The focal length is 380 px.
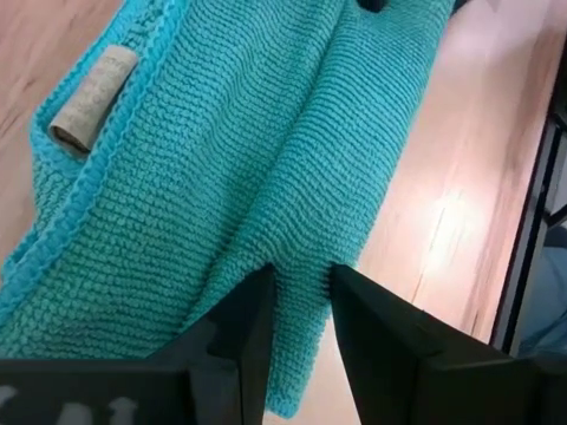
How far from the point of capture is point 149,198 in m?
0.100

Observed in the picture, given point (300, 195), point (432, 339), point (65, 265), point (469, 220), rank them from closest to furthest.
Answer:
point (432, 339) < point (65, 265) < point (300, 195) < point (469, 220)

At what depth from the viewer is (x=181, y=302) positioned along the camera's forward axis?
0.344 ft

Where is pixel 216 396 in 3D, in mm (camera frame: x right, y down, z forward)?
(-7, 20, 42)

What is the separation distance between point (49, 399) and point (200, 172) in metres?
0.081

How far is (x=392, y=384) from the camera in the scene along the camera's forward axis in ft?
0.215

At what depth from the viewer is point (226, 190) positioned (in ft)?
0.382

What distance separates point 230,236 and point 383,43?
0.268ft

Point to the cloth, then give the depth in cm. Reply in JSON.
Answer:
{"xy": [297, 313], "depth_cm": 10.7}

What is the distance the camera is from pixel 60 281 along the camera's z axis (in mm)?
88

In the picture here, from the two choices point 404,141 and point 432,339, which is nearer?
point 432,339

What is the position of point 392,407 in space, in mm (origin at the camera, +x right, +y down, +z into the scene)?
(19, 33, 66)

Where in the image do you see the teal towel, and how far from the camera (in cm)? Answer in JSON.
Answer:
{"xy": [301, 255], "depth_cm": 10.8}

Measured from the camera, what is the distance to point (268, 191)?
112 millimetres

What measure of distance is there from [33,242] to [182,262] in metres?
0.037

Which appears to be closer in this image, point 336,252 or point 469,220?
point 336,252

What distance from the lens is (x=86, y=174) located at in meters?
0.092

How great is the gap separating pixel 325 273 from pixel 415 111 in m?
0.064

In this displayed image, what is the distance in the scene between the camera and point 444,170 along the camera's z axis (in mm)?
164
